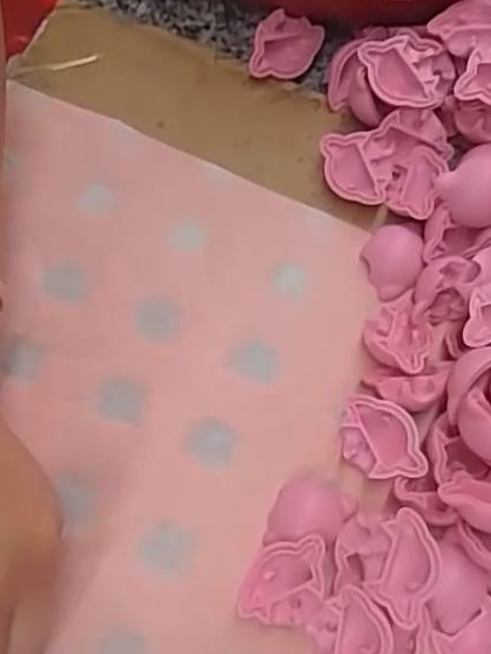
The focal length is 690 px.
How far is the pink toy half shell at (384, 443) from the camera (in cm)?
26.8
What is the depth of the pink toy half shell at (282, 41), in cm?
31.3
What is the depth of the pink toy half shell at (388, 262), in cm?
29.0
